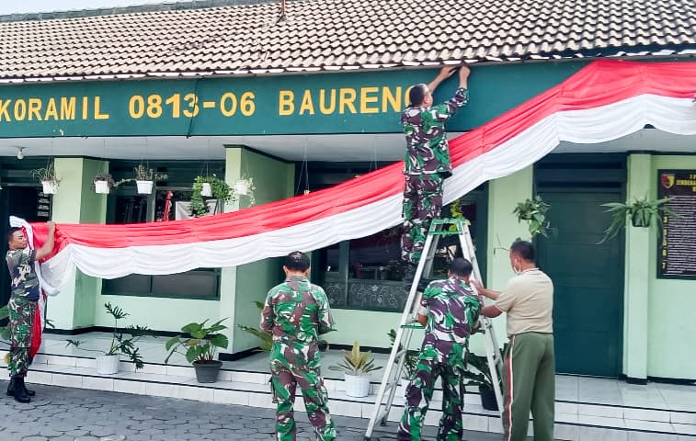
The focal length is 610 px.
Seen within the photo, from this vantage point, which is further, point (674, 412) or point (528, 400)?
point (674, 412)

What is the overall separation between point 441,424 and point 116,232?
4.15 meters

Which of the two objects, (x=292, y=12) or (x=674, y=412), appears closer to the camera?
(x=674, y=412)

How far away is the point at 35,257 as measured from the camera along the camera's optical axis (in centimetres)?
701

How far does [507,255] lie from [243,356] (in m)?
3.83

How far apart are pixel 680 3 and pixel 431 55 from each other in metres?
3.63

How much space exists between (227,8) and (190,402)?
7.32m

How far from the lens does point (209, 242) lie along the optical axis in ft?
21.5

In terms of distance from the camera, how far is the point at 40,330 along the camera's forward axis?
7.41 m

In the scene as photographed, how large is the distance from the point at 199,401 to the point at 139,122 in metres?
3.48

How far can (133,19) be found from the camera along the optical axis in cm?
1138

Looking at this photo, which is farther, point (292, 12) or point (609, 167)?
point (292, 12)

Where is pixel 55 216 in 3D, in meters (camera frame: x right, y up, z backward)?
(-4.80, 0.07, -9.98)

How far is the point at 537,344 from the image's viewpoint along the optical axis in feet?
16.4

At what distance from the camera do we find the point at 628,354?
7465 mm

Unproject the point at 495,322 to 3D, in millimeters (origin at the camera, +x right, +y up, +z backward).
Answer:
(1874, -1306, -7742)

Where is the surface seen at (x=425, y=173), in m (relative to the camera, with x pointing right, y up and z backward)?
(0.72, 0.44, -5.66)

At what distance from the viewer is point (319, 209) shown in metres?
6.19

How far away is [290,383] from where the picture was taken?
4.89 meters

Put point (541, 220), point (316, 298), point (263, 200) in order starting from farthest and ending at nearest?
1. point (263, 200)
2. point (541, 220)
3. point (316, 298)

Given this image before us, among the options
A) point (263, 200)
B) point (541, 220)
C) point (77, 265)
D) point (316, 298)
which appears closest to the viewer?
point (316, 298)

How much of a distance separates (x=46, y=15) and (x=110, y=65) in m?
6.52

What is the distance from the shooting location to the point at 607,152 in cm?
786
